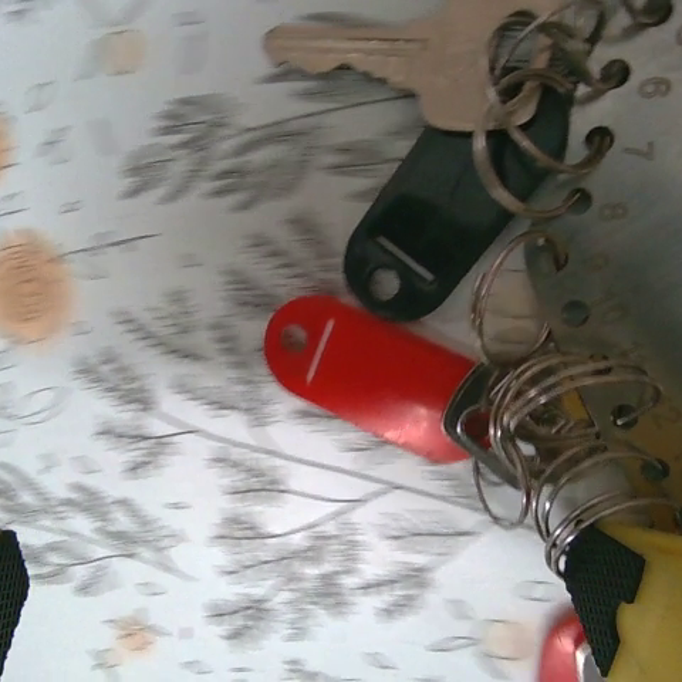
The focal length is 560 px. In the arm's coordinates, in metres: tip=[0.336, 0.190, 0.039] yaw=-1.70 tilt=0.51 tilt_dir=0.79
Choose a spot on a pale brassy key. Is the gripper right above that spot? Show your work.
Pale brassy key: at (398, 57)
Going straight down, the gripper lands at: (346, 489)
Gap right in the image ≈ 0.010 m
Gap up in the image ≈ 0.085 m
Image right, in the arm's axes = (cos(yaw), sin(yaw)) = (cos(-1.70), sin(-1.70)) = (-0.129, -0.992)
Image up, in the arm's axes = (-sin(yaw), cos(yaw)) = (0.992, -0.129)
Move = gap right · image right + gap up · image up = 0.010 · (-0.129, -0.992) + 0.085 · (0.992, -0.129) = (0.083, -0.021) m
Target = tip + move = (0.336, 0.190) + (0.083, -0.021) = (0.419, 0.169) m
Length of the move = √(0.083² + (-0.021)²) = 0.086 m
Lined up (within 0.02 m)? 0.086 ≥ 0.02, so no
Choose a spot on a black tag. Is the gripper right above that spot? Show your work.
Black tag: at (441, 229)
Going straight down, the gripper lands at: (346, 489)
Gap right in the image ≈ 0.019 m
Gap up in the image ≈ 0.054 m
Image right, in the arm's axes = (cos(yaw), sin(yaw)) = (cos(-1.70), sin(-1.70)) = (-0.129, -0.992)
Image up, in the arm's axes = (-sin(yaw), cos(yaw)) = (0.992, -0.129)
Move = gap right · image right + gap up · image up = 0.019 · (-0.129, -0.992) + 0.054 · (0.992, -0.129) = (0.051, -0.026) m
Target = tip + move = (0.336, 0.190) + (0.051, -0.026) = (0.387, 0.164) m
Length of the move = √(0.051² + (-0.026)²) = 0.057 m
Lined up (within 0.02 m)? 0.057 ≥ 0.02, so no
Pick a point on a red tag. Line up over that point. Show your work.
Red tag: at (370, 377)
Going straight down, the gripper lands at: (346, 489)
Gap right in the image ≈ 0.006 m
Gap up in the image ≈ 0.026 m
Image right, in the arm's axes = (cos(yaw), sin(yaw)) = (cos(-1.70), sin(-1.70)) = (-0.129, -0.992)
Image up, in the arm's axes = (-sin(yaw), cos(yaw)) = (0.992, -0.129)
Move = gap right · image right + gap up · image up = 0.006 · (-0.129, -0.992) + 0.026 · (0.992, -0.129) = (0.025, -0.009) m
Target = tip + move = (0.336, 0.190) + (0.025, -0.009) = (0.361, 0.181) m
Length of the move = √(0.025² + (-0.009)²) = 0.027 m
Lined up before the move (within 0.02 m)? 0.027 ≥ 0.02, so no
